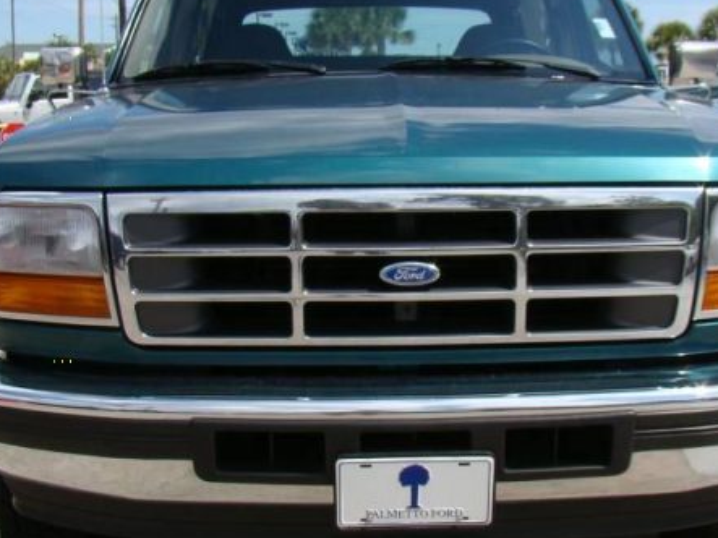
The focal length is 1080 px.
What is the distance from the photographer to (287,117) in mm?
2644

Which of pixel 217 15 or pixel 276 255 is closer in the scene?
pixel 276 255

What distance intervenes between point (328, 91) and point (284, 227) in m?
0.72

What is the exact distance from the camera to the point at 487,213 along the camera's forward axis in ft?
7.73

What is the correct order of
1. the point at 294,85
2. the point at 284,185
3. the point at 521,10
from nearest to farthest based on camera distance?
the point at 284,185
the point at 294,85
the point at 521,10

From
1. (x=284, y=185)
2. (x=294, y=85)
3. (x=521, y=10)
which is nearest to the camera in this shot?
(x=284, y=185)

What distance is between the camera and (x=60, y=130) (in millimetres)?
2694

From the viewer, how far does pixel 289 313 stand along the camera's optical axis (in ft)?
7.86

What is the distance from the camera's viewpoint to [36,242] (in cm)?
248

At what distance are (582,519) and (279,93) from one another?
54.8 inches

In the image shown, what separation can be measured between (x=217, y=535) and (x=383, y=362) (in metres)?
0.53

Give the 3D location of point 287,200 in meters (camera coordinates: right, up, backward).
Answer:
(-0.15, 0.15, -2.32)

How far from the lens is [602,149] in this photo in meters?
2.41

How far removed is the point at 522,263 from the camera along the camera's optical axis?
2.37m

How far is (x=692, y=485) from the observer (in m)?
2.42

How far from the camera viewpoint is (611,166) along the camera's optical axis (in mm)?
2380

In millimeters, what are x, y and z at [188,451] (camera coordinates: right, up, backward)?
(-362, -388, -2308)

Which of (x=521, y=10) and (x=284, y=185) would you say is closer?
(x=284, y=185)

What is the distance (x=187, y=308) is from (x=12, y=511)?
0.86m

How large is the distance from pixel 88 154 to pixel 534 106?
1.11 meters

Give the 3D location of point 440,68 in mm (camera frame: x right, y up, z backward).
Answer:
(251, 619, -3348)

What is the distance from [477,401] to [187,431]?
62cm
